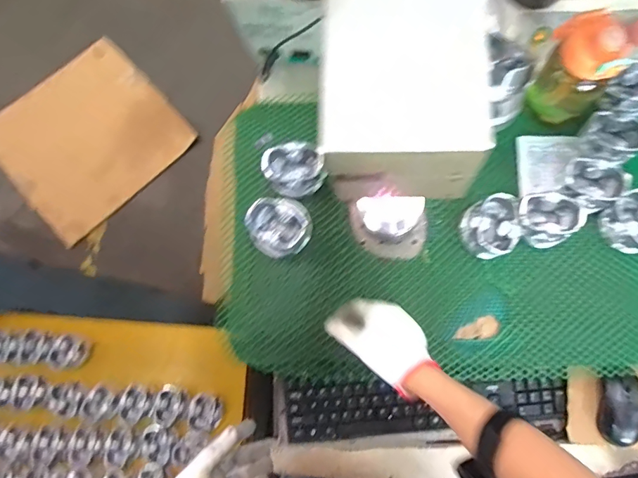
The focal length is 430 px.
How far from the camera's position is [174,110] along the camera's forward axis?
1.525 metres

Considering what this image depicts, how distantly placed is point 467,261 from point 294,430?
1.209ft

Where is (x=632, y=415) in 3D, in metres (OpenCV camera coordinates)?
(0.438, 0.247, 0.563)

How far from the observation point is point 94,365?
3.572 ft

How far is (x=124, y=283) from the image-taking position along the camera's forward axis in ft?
1.682

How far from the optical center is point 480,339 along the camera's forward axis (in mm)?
580

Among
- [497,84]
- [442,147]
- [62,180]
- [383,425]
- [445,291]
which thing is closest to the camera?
[442,147]

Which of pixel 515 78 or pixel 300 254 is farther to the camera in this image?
pixel 300 254

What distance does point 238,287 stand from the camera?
64.2cm

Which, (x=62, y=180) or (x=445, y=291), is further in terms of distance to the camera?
(x=62, y=180)

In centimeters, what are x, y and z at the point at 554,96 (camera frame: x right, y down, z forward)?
(34.9, -21.1, 60.7)

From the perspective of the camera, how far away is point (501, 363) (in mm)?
579

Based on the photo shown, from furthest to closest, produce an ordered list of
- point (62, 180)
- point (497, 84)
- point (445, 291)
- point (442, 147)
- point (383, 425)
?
point (62, 180) → point (383, 425) → point (445, 291) → point (497, 84) → point (442, 147)

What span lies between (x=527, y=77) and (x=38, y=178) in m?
1.535

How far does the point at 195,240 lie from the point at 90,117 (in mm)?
538

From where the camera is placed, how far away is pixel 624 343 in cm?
55.6

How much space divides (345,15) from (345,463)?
23.76 inches

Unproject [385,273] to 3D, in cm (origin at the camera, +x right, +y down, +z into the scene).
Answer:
(9.6, 4.9, 61.3)

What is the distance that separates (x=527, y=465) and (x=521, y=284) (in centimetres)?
28.8

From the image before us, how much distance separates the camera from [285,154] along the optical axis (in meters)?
0.633

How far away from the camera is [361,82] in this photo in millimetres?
251

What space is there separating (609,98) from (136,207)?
4.450 ft

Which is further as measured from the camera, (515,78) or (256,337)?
(256,337)
